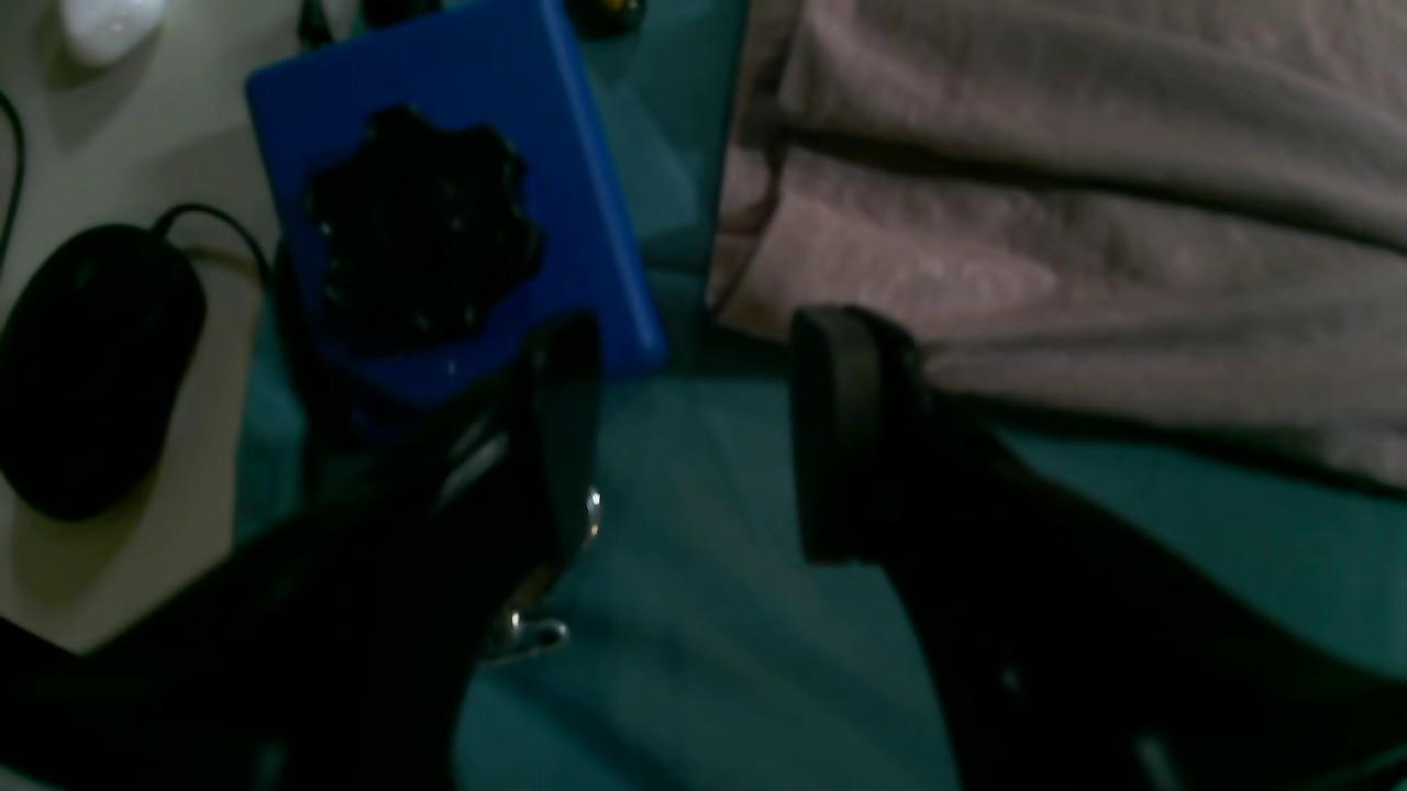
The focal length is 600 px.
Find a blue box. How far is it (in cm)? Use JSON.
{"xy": [440, 197], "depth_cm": 16.0}
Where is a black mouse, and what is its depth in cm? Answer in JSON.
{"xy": [93, 353], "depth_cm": 20.5}
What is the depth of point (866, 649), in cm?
19.1
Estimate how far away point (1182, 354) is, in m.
0.190
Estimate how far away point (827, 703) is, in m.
0.189
